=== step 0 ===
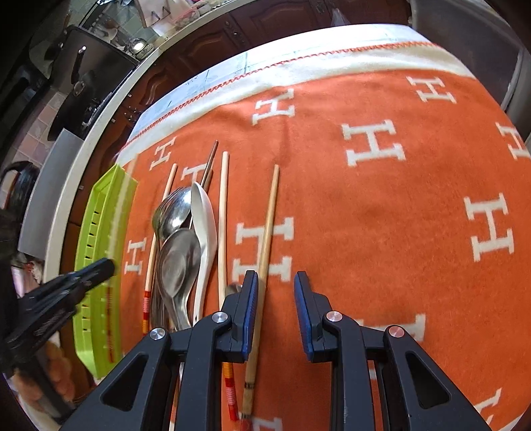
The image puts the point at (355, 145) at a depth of 14.2 cm.
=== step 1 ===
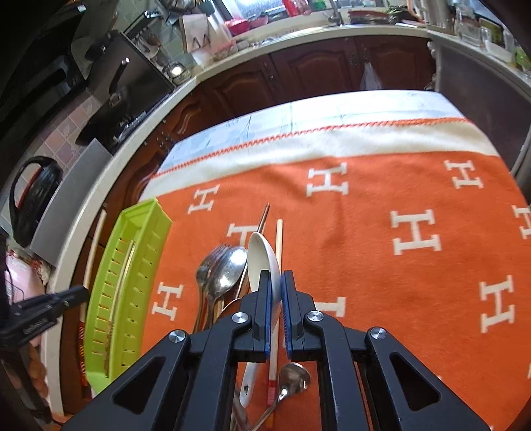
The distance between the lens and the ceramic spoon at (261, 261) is 14.5 cm.
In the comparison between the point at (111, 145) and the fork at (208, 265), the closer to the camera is the fork at (208, 265).
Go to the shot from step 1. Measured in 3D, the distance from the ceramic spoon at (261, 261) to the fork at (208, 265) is 7.8 cm.
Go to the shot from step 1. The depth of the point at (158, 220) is 25.4 cm.
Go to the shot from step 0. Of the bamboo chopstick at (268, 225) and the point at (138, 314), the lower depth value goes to the bamboo chopstick at (268, 225).
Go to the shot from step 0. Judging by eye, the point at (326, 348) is 6.2 cm from the camera.
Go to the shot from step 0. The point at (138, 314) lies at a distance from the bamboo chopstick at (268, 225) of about 18.0 cm.
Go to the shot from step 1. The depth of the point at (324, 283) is 16.0 cm.
